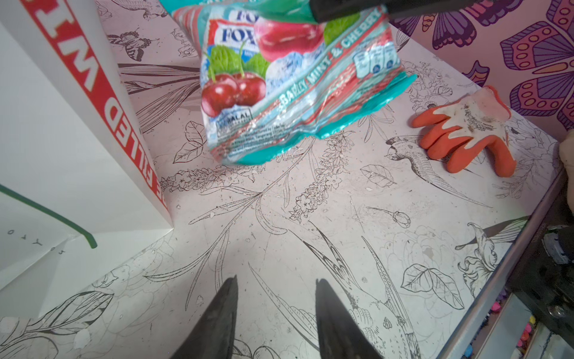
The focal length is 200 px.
* **L/R of the orange glove at <467, 121> w.r.t. gripper:** Right.
* **fingertips to the teal packet at <291, 80>:** Right 0.7 cm, up 8.2 cm, forward 5.1 cm.
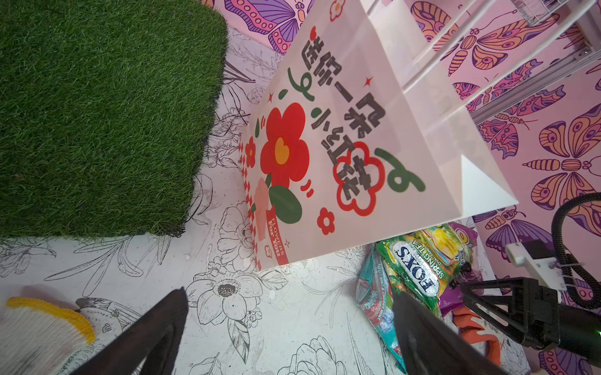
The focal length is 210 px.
* **L/R of the bag at <362, 169> w.r.t. gripper:** Right.
